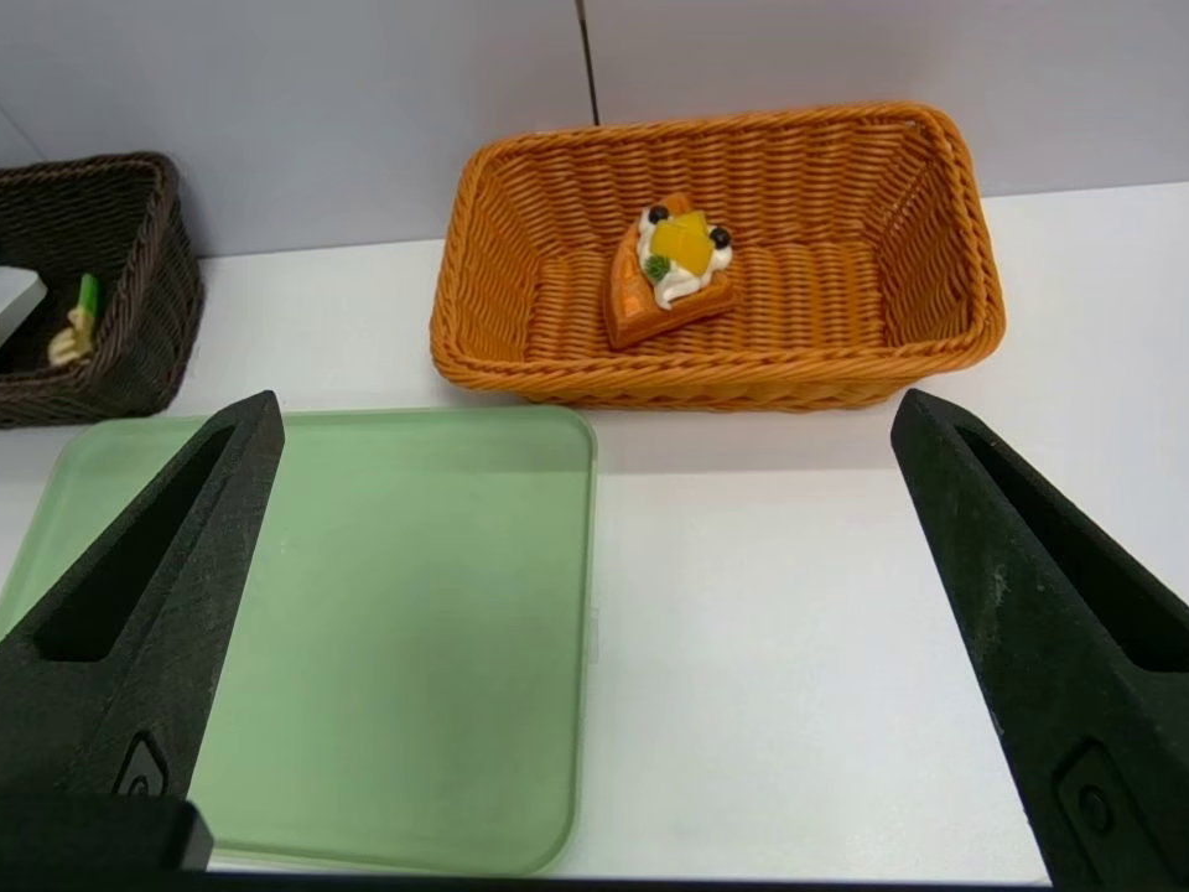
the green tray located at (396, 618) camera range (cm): 46.2
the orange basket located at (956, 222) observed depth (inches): 16.8
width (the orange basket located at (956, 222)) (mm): 182
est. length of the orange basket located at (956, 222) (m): 0.296
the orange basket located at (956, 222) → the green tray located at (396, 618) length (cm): 37.6
